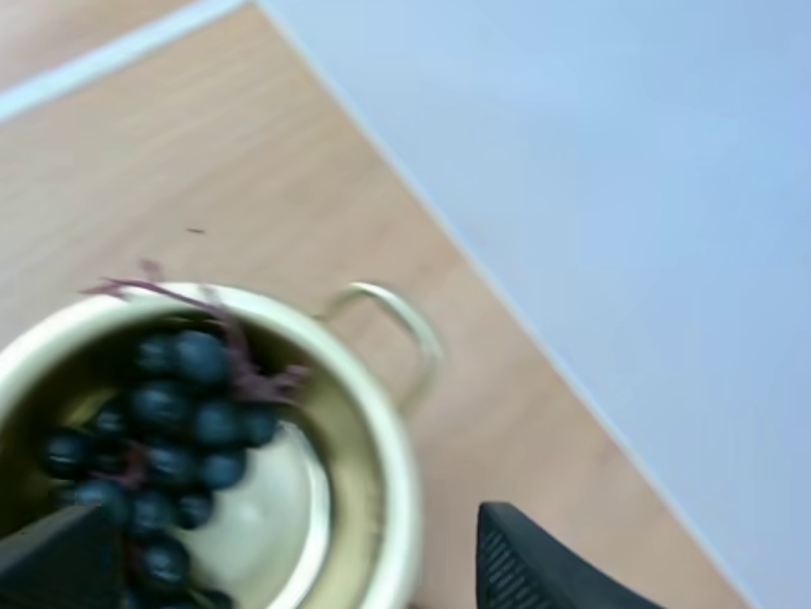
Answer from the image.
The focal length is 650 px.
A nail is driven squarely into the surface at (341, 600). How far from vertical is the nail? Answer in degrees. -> 8
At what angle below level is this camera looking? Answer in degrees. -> 61
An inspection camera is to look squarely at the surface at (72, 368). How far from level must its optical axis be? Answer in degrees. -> 51
